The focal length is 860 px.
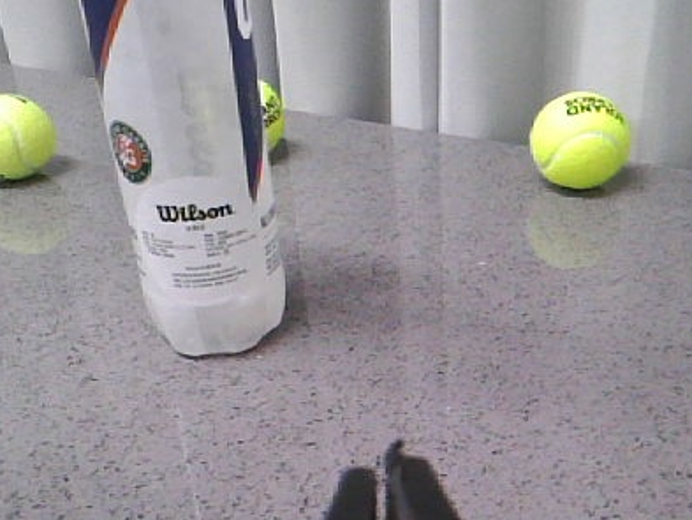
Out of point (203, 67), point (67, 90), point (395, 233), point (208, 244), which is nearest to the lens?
point (203, 67)

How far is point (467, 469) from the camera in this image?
37.2cm

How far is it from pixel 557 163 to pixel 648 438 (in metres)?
0.268

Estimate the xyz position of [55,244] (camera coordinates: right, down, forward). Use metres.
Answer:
(-0.197, -0.010, 0.597)

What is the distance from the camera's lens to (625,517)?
34.3 cm

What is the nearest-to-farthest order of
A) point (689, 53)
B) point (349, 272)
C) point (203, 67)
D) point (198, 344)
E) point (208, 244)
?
point (203, 67)
point (208, 244)
point (198, 344)
point (349, 272)
point (689, 53)

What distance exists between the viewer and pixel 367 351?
1.505ft

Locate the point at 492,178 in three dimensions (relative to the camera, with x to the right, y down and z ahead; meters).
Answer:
(0.112, -0.062, 0.661)

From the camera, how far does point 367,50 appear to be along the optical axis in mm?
769

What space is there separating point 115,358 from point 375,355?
139mm

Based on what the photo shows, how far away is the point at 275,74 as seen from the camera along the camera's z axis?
82.1cm

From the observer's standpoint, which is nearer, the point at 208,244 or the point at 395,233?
the point at 208,244

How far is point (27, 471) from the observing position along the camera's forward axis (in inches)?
15.25

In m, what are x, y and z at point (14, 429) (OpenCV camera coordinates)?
(-0.157, 0.080, 0.415)

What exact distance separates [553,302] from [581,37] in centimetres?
27.0

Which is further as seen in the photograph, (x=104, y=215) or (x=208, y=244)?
(x=104, y=215)

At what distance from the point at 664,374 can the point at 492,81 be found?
1.149 ft

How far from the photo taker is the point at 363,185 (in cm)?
66.0

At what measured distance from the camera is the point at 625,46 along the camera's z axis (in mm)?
646

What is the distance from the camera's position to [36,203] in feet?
2.161

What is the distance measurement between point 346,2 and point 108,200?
26.4 centimetres

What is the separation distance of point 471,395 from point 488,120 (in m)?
0.363

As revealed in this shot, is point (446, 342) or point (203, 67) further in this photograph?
point (446, 342)
